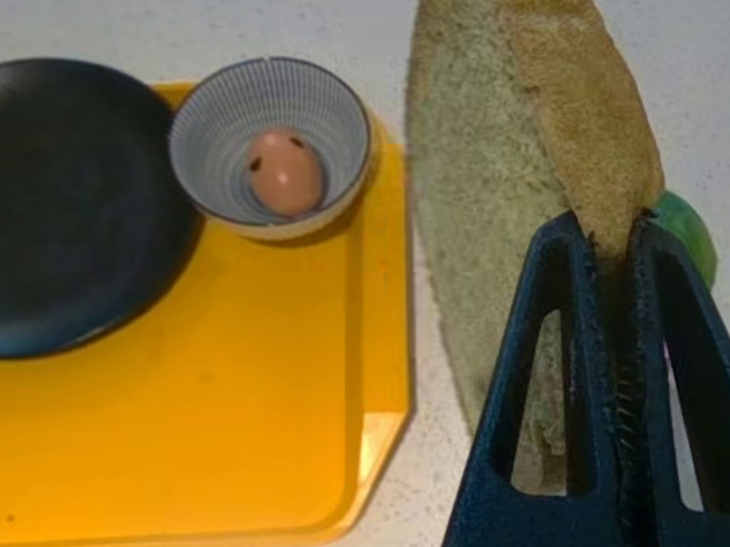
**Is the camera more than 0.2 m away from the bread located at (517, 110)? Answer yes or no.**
No

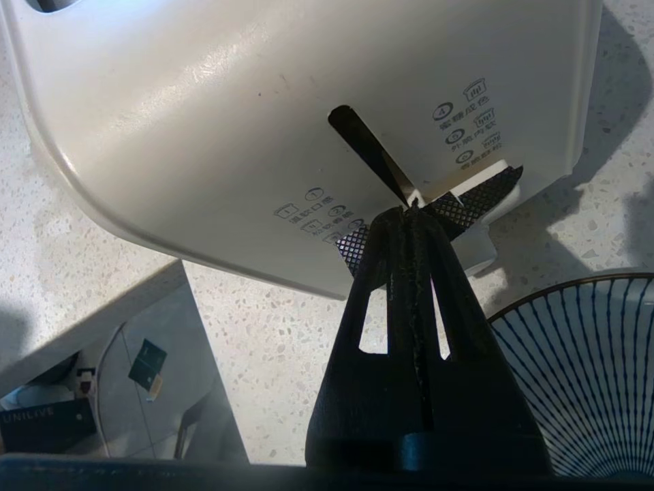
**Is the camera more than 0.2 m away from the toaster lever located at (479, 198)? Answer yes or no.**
No

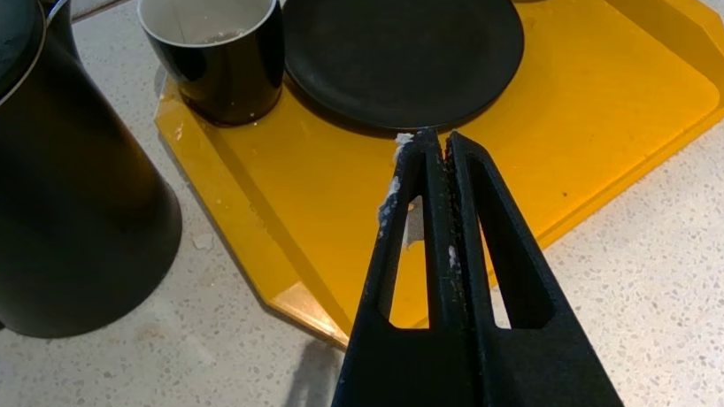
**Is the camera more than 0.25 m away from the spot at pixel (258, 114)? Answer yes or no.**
Yes

